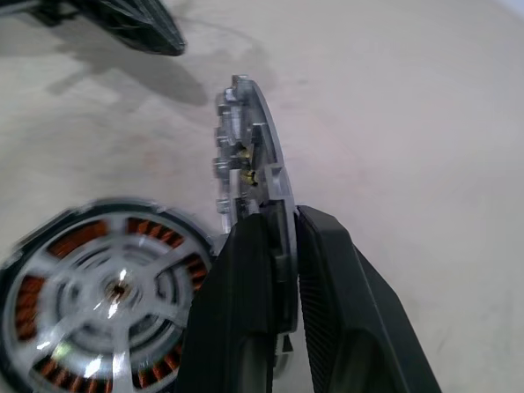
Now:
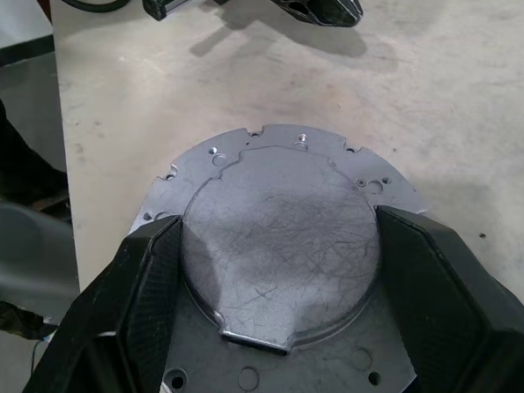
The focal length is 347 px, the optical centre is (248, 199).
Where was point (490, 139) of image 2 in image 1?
hidden
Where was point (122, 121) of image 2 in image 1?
out of view
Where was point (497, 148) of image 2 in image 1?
hidden
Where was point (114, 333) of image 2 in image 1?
on the gripper
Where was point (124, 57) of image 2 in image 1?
out of view
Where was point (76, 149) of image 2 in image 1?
out of view
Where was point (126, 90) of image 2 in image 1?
out of view
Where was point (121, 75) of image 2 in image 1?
out of view
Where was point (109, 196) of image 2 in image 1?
out of view
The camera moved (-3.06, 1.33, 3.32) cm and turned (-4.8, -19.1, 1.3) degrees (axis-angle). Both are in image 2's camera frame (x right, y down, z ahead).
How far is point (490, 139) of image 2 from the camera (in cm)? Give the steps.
In image 1: hidden, so can't triangulate
Depth ≈ 14.7 cm
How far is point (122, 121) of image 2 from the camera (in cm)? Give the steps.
In image 1: out of view, so can't triangulate
Depth ≈ 18.2 cm
